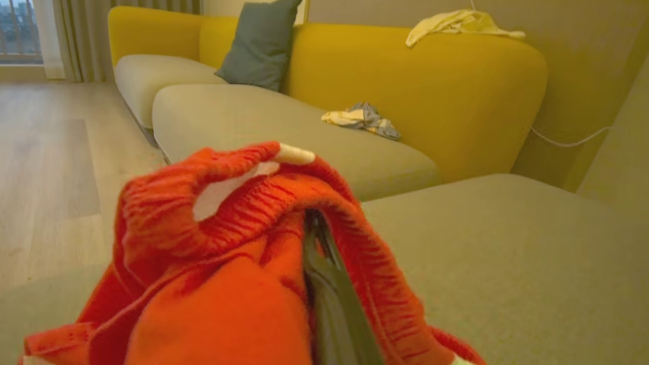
Q: how far away is the spot at pixel column 525, row 20 from the camera in this shot
A: ~91.6 cm.
Q: how far away is the spot at pixel column 502, row 116 from the camera in this shot
A: ~83.9 cm.
Q: how far away is the spot at pixel column 242, row 13 from the camera in this shot
A: ~152.0 cm.
Q: how far away is the spot at pixel column 455, row 0 from the camera in this shot
A: ~104.8 cm.
Q: how far away is the spot at pixel column 635, row 161 from the camera in this shot
A: ~91.2 cm.
